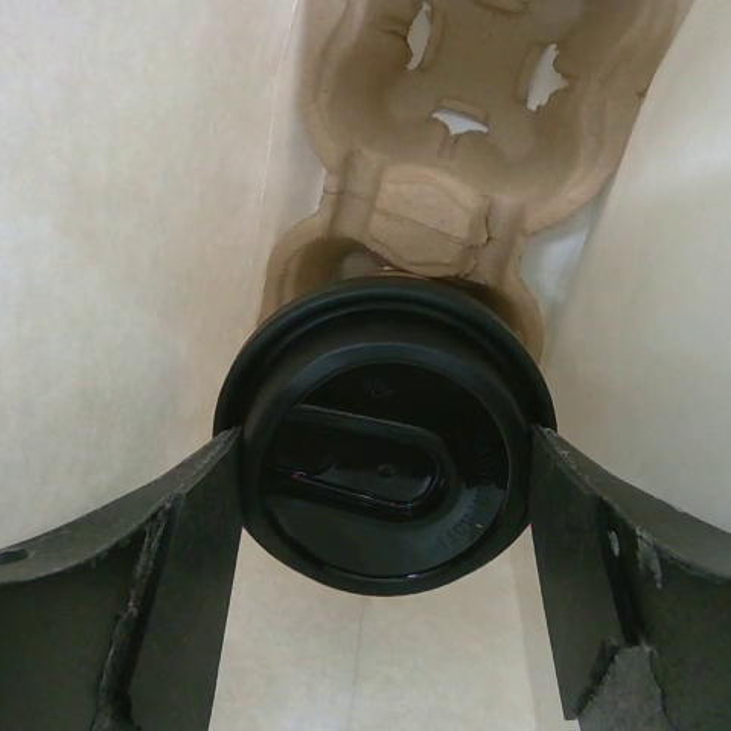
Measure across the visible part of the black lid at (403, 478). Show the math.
True span ≈ 7.9 cm
Endpoints: (340, 286), (438, 584)
Span in pixels = sqrt((438 - 340)^2 + (584 - 286)^2) = 314 px
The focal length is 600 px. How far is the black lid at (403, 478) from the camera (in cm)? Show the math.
Distance = focal length * true span / span in pixels = 600 * 7.9 / 314 = 15.1 cm
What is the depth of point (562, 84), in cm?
22.0
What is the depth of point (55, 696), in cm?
6.3
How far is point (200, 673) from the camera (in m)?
0.103
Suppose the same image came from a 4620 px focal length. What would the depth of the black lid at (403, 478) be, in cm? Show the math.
Distance = focal length * true span / span in pixels = 4620 * 7.9 / 314 = 116.2 cm
